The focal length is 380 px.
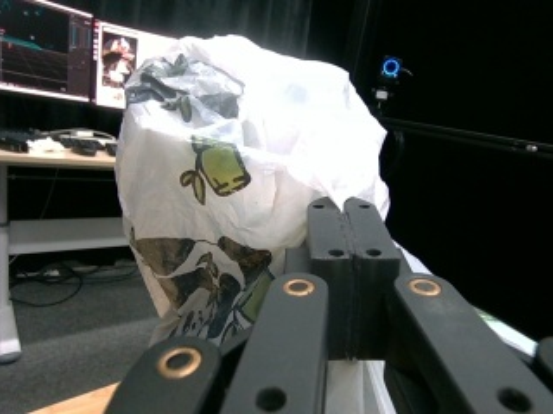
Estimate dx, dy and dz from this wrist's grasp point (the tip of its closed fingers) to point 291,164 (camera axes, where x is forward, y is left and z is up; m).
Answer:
(0.006, 0.013, 0.020)

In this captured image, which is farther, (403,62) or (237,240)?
(403,62)

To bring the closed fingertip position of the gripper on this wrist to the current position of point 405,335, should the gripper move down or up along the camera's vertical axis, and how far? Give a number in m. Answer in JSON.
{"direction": "down", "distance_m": 0.017}

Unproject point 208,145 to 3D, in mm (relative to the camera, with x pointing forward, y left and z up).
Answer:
(117, 21, 19)

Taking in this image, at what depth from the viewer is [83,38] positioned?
1505 mm

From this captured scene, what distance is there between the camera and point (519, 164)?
1018 mm

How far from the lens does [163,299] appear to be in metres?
0.130

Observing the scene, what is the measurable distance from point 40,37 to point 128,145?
1.652m

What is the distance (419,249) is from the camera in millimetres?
1312

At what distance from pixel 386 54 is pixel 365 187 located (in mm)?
1477

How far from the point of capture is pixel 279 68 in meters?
0.145

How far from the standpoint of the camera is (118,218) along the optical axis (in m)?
1.796

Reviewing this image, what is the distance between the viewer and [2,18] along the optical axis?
1350 mm

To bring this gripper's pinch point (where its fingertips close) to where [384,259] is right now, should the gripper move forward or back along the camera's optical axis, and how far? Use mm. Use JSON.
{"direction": "back", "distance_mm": 33}

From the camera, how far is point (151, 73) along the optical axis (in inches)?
5.23

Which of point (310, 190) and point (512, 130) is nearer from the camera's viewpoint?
point (310, 190)

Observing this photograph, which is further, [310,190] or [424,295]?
[310,190]

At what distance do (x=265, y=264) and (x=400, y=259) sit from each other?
0.050 m

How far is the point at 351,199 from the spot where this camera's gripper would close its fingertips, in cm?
1.3

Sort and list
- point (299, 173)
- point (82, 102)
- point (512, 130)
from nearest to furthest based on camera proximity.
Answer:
1. point (299, 173)
2. point (512, 130)
3. point (82, 102)

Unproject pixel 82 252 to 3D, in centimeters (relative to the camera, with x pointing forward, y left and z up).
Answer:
(199.8, 100.4, -23.8)

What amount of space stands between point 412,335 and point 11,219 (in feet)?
6.352

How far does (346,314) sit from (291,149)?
61mm

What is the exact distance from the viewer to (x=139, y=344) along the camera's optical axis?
1.525 metres

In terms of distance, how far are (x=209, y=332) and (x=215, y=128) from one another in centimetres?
6.4

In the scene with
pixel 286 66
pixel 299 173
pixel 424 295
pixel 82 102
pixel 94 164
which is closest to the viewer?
pixel 424 295

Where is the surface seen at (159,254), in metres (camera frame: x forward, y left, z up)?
(0.128, 0.039, -0.016)
